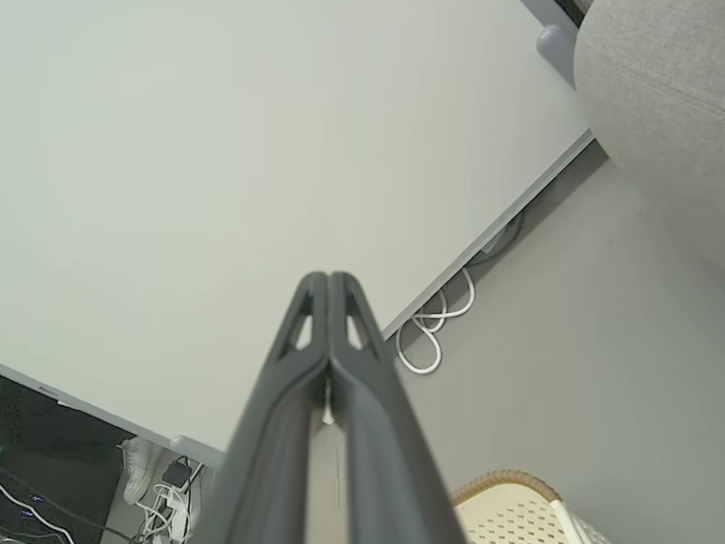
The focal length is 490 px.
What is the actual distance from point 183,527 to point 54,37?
116.1cm

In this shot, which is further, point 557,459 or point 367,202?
point 367,202

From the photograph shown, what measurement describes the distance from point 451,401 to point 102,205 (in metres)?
0.610

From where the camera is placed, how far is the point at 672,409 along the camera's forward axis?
51.9 cm

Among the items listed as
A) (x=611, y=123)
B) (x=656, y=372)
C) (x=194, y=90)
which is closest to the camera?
(x=611, y=123)

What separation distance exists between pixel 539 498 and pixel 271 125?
21.32 inches

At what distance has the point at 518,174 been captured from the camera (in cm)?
74.6

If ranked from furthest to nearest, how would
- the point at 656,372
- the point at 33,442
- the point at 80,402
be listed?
the point at 33,442 > the point at 80,402 > the point at 656,372

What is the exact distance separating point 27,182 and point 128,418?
0.488 m

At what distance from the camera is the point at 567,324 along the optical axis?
681mm

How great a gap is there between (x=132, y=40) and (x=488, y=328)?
0.659 metres

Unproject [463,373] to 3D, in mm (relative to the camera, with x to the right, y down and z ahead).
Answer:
(161, 162, 783)

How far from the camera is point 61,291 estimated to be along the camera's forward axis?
74.5 cm

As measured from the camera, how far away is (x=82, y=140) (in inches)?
24.78

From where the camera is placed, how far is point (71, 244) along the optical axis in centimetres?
70.5

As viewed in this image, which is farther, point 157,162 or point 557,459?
point 157,162

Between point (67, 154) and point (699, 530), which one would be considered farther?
point (67, 154)

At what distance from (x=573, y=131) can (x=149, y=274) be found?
2.262 feet

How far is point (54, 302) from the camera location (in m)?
0.754

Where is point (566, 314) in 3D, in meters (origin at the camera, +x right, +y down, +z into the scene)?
(0.286, 0.059, 0.692)

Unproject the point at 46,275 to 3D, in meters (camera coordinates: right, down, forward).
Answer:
(-0.501, 0.006, 0.728)

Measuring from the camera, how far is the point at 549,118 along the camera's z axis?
0.706 metres

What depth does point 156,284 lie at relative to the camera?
2.499ft
